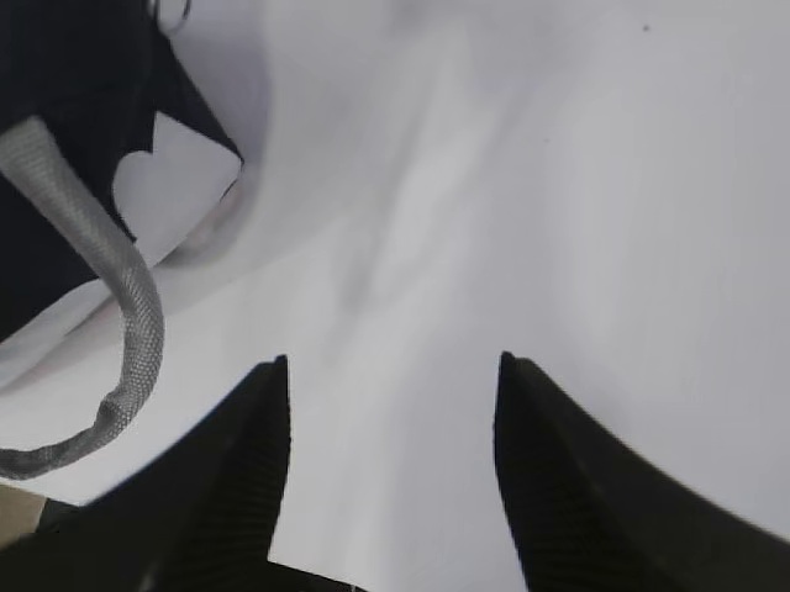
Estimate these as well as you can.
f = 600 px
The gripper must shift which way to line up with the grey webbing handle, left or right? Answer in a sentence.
To bring the tool in line with the grey webbing handle, nudge it left.
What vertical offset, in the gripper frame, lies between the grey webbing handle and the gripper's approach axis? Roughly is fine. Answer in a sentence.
On the wrist cam picture, the grey webbing handle is away from where the fingers aim, vertically, by 17 mm up.
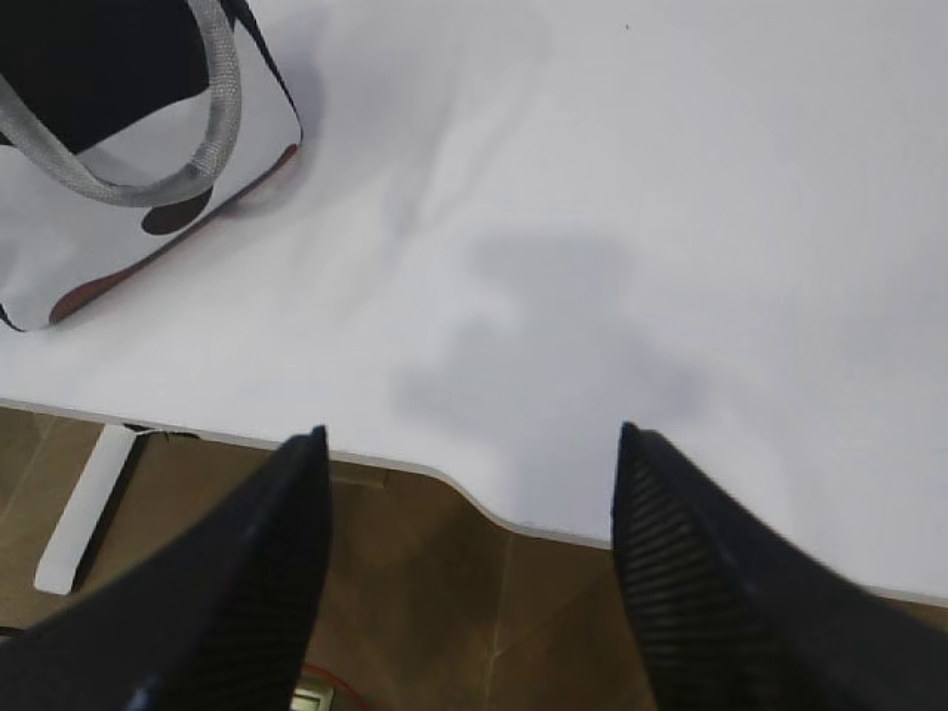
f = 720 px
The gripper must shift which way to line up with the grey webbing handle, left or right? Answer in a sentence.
To bring the tool in line with the grey webbing handle, nudge it left.
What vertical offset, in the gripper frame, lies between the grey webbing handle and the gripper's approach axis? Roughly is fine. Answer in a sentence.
On the wrist cam picture, the grey webbing handle is away from where the fingers aim, vertically, by 19 mm up.
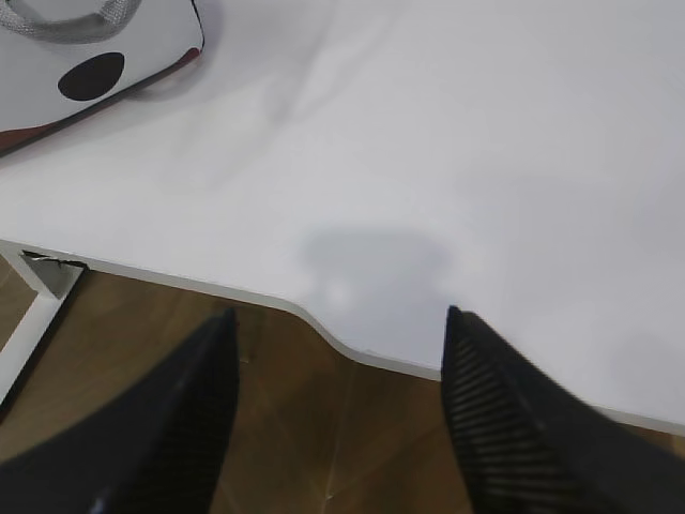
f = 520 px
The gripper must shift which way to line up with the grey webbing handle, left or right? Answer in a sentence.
To bring the tool in line with the grey webbing handle, nudge it left.
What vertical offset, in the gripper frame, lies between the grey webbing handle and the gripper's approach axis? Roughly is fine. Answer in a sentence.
On the wrist cam picture, the grey webbing handle is away from where the fingers aim, vertically, by 57 mm up.
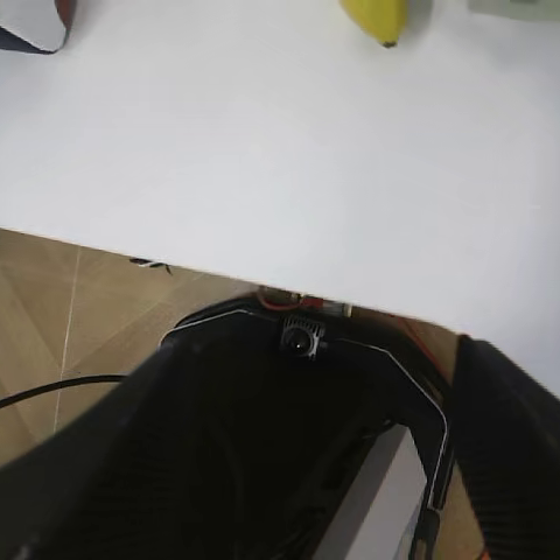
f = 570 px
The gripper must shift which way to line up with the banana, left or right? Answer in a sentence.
To bring the tool in line with the banana, nudge it right.
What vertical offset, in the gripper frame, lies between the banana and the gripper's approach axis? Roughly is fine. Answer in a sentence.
On the wrist cam picture, the banana is away from where the fingers aim, vertically, by 64 mm up.
